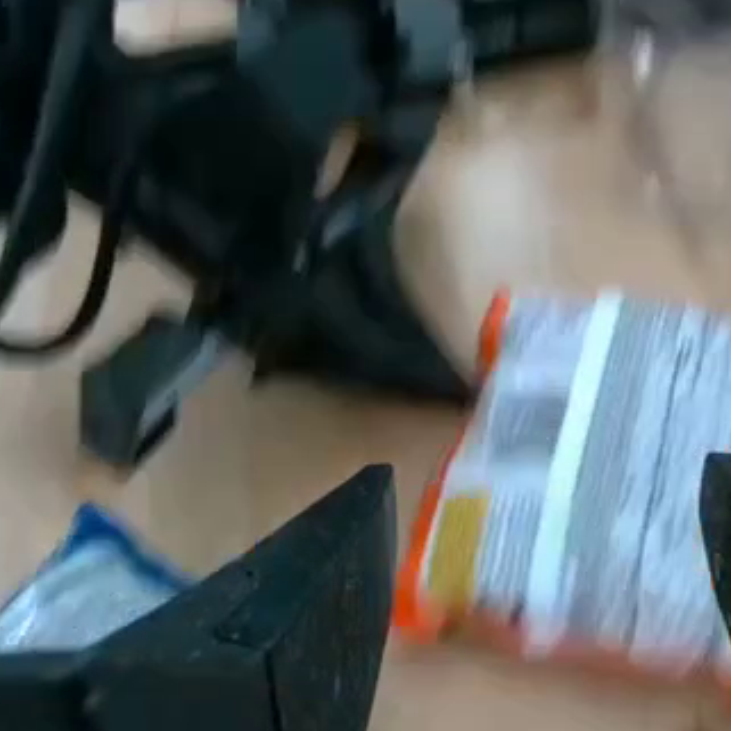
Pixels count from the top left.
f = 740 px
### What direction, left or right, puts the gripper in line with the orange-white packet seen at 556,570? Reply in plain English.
From the hand's current position, the orange-white packet seen at 556,570 is to the right.

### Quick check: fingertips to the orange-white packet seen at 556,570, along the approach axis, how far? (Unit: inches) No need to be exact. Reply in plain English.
Moving straight along its axis, the tool tip reaches the level of the orange-white packet seen at 556,570 after 3 in.

